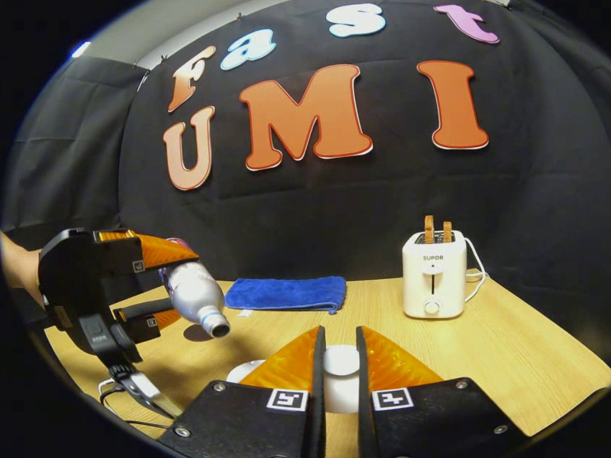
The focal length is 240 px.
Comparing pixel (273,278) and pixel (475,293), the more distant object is pixel (273,278).
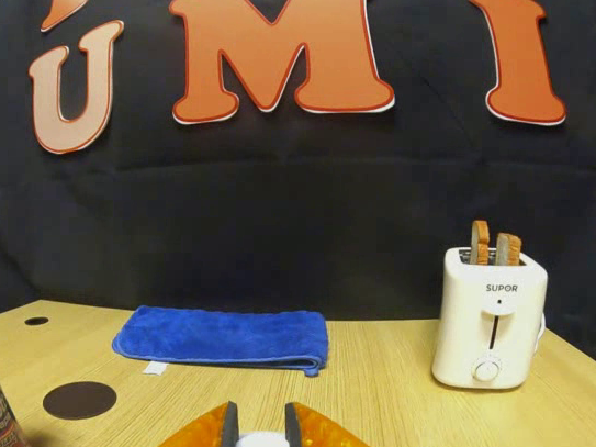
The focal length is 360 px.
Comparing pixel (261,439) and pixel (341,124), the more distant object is pixel (341,124).
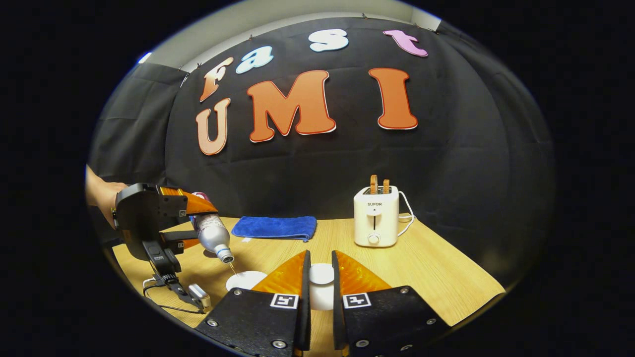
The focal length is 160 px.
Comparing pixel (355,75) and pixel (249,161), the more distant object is pixel (249,161).
